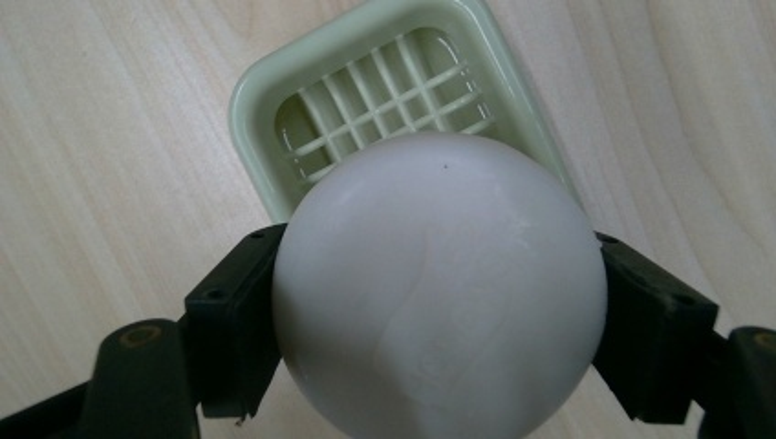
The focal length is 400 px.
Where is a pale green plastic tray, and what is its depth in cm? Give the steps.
Location: (266, 101)
Edge pixels: (229, 120), (527, 92)
Span in the image = sqrt((527 - 229)**2 + (120 - 92)**2) = 299 px
Actual span ~ 8.9 cm
Distance from the camera = focal length * actual span / span in the image = 400 * 8.9 / 299 = 11.9 cm
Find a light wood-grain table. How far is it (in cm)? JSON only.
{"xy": [101, 165], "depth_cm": 15.5}
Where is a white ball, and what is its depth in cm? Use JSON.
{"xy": [440, 310], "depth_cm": 6.9}
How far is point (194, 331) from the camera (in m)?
0.066
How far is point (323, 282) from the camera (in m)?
0.071
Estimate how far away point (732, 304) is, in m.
0.153
